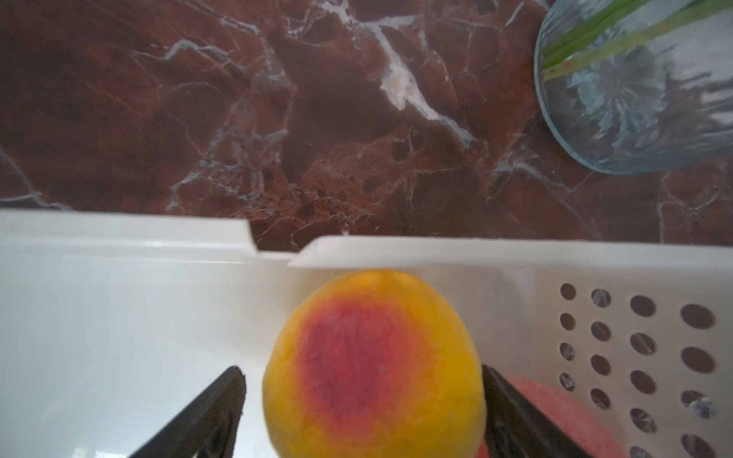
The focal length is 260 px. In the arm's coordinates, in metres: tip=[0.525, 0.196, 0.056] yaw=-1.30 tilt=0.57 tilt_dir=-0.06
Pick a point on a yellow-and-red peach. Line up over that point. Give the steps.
Yellow-and-red peach: pixel (372, 365)
Spot straight below the gripper: (359, 377)
Error right in the picture: about -0.001 m
Error up in the picture: about 0.014 m
Picture right, in the arm's axes = (cos(yaw), sin(yaw)) = (cos(-1.30), sin(-1.30)) = (0.267, -0.964)
Picture up, in the arm's axes = (-sin(yaw), cos(yaw)) = (0.964, 0.267)
Move = error right * picture right + error up * picture up = -0.001 * (0.267, -0.964) + 0.014 * (0.964, 0.267) = (0.013, 0.005) m
New position = tip + move = (0.525, 0.196) + (0.013, 0.005) = (0.538, 0.201) m
Distance to move = sqrt(0.013^2 + 0.005^2) = 0.014 m
Lined up to begin with (within 0.02 m)? 0.014 < 0.02, so yes
